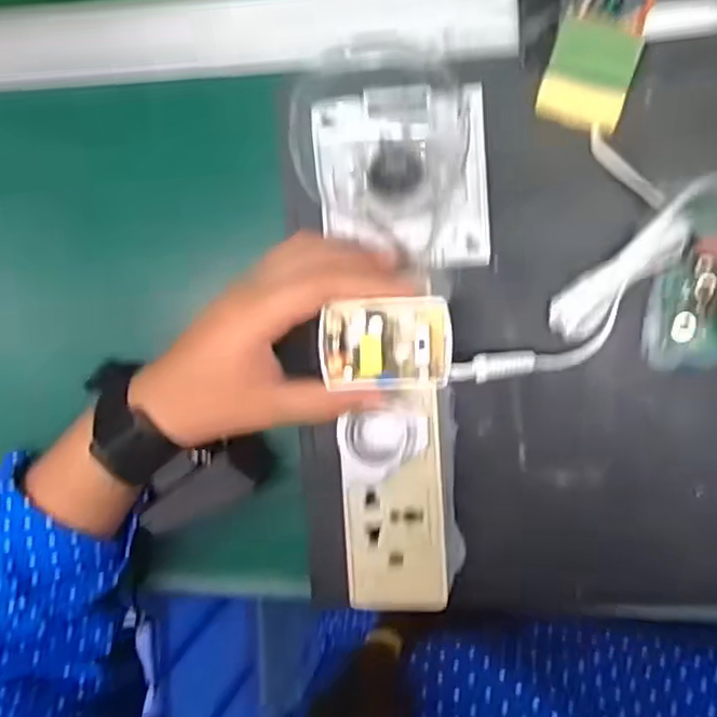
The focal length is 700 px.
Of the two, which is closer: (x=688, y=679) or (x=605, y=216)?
(x=688, y=679)

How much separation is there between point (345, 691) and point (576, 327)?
0.198m

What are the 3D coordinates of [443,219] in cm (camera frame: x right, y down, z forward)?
(4.5, -7.3, 36.2)

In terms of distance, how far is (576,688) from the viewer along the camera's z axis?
0.312 m

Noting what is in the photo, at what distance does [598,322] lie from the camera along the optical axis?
341 mm

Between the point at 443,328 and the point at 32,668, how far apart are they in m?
0.279

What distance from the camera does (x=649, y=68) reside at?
1.112 ft

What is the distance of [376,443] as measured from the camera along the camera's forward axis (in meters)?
0.354

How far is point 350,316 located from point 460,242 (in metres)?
0.082

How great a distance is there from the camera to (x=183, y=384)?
13.50 inches

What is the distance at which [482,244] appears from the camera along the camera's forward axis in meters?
0.361

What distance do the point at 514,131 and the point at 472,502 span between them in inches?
7.79

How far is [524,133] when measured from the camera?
35.2 centimetres

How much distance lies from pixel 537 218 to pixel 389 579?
20.2cm

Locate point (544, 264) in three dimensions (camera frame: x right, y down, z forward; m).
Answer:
(0.097, -0.049, 0.356)

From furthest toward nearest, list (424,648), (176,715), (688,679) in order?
(176,715), (424,648), (688,679)

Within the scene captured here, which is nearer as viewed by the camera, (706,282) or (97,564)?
(706,282)

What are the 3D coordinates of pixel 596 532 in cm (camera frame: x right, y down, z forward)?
(12.8, 9.4, 37.0)

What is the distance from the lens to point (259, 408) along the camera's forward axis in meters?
0.336

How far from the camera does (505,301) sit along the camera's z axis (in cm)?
36.4

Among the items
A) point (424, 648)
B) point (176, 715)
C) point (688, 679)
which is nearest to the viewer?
point (688, 679)

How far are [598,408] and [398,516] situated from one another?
11.9cm
